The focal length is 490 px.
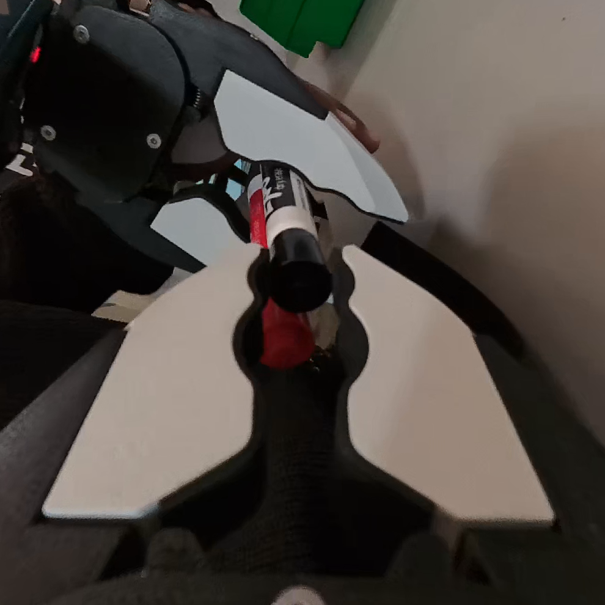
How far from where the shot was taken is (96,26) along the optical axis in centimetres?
16.8

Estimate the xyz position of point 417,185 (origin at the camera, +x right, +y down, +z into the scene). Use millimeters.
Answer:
(60, -62, 255)

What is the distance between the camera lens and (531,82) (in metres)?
0.190

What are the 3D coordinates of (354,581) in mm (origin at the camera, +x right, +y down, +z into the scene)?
(6, 30, 55)

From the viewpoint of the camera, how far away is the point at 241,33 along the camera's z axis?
17.0 cm

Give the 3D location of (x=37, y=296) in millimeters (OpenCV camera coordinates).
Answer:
(-213, -7, 396)

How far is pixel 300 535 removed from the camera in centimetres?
25.1

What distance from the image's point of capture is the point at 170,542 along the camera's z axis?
6.2 cm

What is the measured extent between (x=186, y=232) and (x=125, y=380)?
0.132 m

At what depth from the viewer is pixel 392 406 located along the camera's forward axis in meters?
0.081

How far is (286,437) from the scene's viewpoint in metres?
0.298

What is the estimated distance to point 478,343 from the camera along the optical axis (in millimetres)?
95

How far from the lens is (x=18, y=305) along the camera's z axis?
337mm
